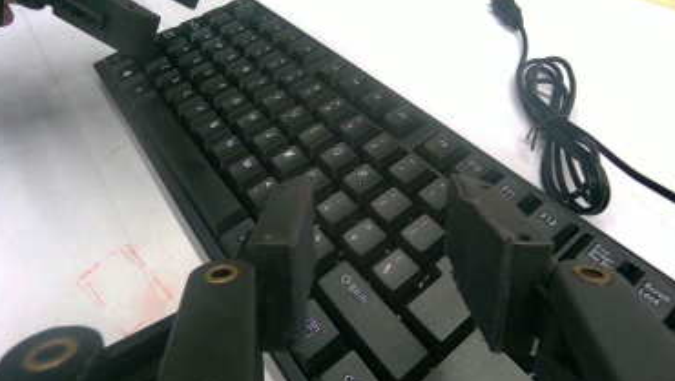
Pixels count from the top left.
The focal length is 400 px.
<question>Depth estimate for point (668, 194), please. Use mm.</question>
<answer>Around 140 millimetres</answer>
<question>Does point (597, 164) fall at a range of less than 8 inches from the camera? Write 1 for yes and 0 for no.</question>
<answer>1</answer>
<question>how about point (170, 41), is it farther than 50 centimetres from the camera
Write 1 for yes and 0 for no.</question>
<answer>0</answer>
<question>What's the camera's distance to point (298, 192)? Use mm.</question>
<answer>Around 93 millimetres</answer>
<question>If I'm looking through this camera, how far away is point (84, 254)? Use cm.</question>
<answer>Around 19.3 centimetres</answer>
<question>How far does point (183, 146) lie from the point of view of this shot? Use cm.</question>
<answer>Around 20.8 centimetres</answer>
